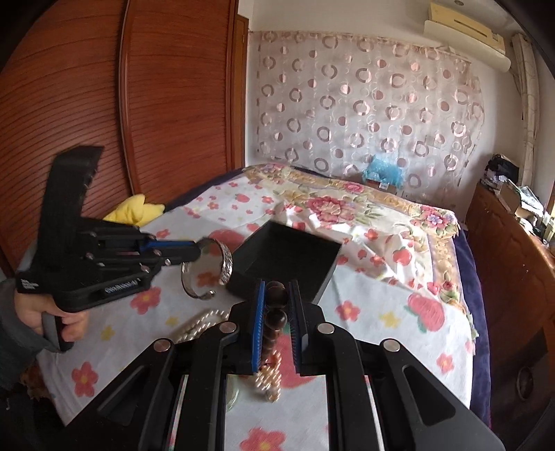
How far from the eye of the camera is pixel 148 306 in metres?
0.262

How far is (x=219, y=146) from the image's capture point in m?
1.226

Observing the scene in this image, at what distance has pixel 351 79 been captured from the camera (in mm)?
1456

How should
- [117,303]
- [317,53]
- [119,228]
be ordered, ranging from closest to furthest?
[119,228] < [117,303] < [317,53]

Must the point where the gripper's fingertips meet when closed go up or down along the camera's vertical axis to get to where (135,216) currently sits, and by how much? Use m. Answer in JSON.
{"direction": "up", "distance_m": 0.091}

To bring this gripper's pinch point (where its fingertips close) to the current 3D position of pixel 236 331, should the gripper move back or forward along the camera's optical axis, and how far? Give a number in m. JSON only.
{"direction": "back", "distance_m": 0.053}

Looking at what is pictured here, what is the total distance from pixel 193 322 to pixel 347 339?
0.785ft

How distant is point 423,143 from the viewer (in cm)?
144.1

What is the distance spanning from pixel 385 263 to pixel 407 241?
0.571ft

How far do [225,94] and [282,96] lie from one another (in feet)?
3.199

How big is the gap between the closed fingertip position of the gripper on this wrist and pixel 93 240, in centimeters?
16.8

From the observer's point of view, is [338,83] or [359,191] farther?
[338,83]

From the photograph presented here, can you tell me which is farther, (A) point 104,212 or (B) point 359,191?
(B) point 359,191

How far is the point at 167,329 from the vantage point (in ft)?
0.777

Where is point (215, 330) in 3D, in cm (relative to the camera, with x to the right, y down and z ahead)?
(-2.4, 3.8, 7.5)

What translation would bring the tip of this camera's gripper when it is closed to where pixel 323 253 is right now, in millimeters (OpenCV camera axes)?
(71, -6, 197)

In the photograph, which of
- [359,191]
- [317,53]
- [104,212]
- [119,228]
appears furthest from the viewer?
[317,53]

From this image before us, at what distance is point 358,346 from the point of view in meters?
0.070

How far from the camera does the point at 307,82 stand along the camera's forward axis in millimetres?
1636

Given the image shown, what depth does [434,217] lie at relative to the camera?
1.019 metres

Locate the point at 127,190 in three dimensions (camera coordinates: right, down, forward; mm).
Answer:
(-678, -196, 788)

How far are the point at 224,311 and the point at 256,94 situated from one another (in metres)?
2.280

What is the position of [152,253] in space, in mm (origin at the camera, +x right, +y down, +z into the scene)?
(-108, 17, 163)

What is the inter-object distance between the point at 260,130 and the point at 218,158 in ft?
3.603

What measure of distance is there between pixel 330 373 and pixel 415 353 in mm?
248

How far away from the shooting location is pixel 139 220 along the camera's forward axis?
58.7cm

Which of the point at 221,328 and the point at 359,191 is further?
the point at 359,191
